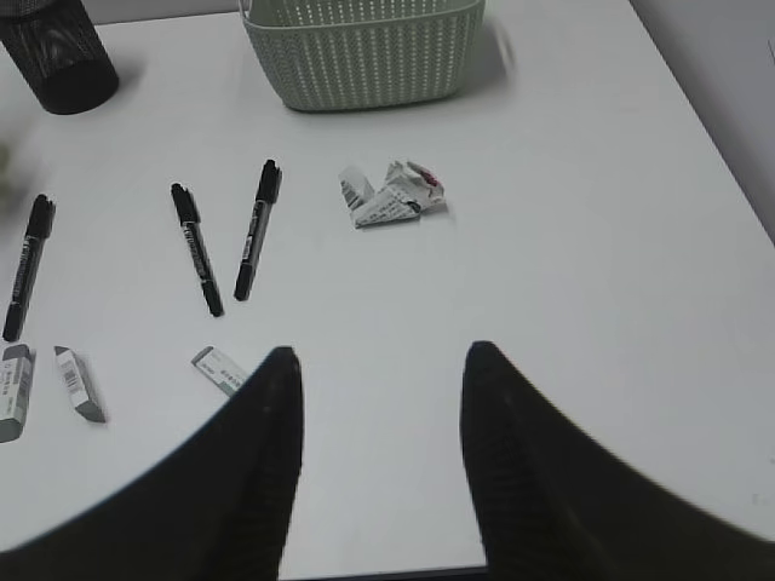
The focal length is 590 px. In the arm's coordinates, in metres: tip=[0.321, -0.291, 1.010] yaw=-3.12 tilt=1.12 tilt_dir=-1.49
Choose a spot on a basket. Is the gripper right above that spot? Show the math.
Basket: at (365, 55)
Where the gripper would land: below the image
Gap right in the image ≈ -0.027 m
Gap up in the image ≈ 0.378 m
Image right, in the arm's axes = (cos(yaw), sin(yaw)) = (cos(-3.12), sin(-3.12)) = (-1.000, -0.022)
Image up, in the arm's axes = (-sin(yaw), cos(yaw)) = (0.022, -1.000)
Move = gap right × image right + gap up × image up = -0.027 × (-1.000, -0.022) + 0.378 × (0.022, -1.000) = (0.035, -0.377) m
New position = tip + move = (0.321, -0.291) + (0.035, -0.377) = (0.356, -0.668) m
Length of the move = √(0.035² + (-0.377)²) = 0.379 m
Lined up (within 0.02 m)? 0.379 ≥ 0.02, so no
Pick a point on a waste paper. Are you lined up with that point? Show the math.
Waste paper: at (390, 194)
Where the gripper would land: below the image
Gap right in the image ≈ -0.014 m
Gap up in the image ≈ 0.262 m
Image right, in the arm's axes = (cos(yaw), sin(yaw)) = (cos(-3.12), sin(-3.12)) = (-1.000, -0.022)
Image up, in the arm's axes = (-sin(yaw), cos(yaw)) = (0.022, -1.000)
Move = gap right × image right + gap up × image up = -0.014 × (-1.000, -0.022) + 0.262 × (0.022, -1.000) = (0.020, -0.262) m
New position = tip + move = (0.321, -0.291) + (0.020, -0.262) = (0.341, -0.553) m
Length of the move = √(0.020² + (-0.262)²) = 0.263 m
Lined up (within 0.02 m)? 0.263 ≥ 0.02, so no
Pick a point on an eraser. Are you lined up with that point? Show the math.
Eraser: at (224, 372)
Where the gripper would land: below the image
Gap right in the image ≈ -0.121 m
Gap up in the image ≈ 0.128 m
Image right, in the arm's axes = (cos(yaw), sin(yaw)) = (cos(-3.12), sin(-3.12)) = (-1.000, -0.022)
Image up, in the arm's axes = (-sin(yaw), cos(yaw)) = (0.022, -1.000)
Move = gap right × image right + gap up × image up = -0.121 × (-1.000, -0.022) + 0.128 × (0.022, -1.000) = (0.124, -0.125) m
New position = tip + move = (0.321, -0.291) + (0.124, -0.125) = (0.445, -0.416) m
Length of the move = √(0.124² + (-0.125)²) = 0.176 m
Lined up (within 0.02 m)? 0.176 ≥ 0.02, so no
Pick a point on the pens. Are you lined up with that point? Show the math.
Pens: at (196, 249)
Where the gripper would land: below the image
Gap right in the image ≈ -0.157 m
Gap up in the image ≈ 0.230 m
Image right, in the arm's axes = (cos(yaw), sin(yaw)) = (cos(-3.12), sin(-3.12)) = (-1.000, -0.022)
Image up, in the arm's axes = (-sin(yaw), cos(yaw)) = (0.022, -1.000)
Move = gap right × image right + gap up × image up = -0.157 × (-1.000, -0.022) + 0.230 × (0.022, -1.000) = (0.162, -0.227) m
New position = tip + move = (0.321, -0.291) + (0.162, -0.227) = (0.483, -0.518) m
Length of the move = √(0.162² + (-0.227)²) = 0.279 m
Lined up (within 0.02 m)? 0.279 ≥ 0.02, so no
